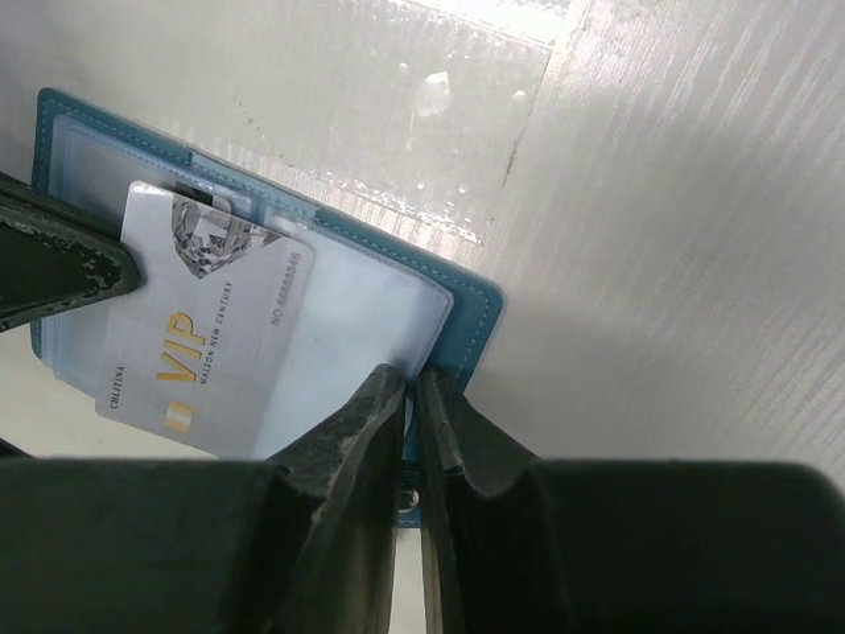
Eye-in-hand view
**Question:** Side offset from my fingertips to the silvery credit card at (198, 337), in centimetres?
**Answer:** Left: 6.7 centimeters

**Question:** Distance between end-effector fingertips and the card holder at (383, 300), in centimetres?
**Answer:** 2.5 centimeters

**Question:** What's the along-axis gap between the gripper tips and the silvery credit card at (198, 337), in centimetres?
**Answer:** 1.7 centimeters

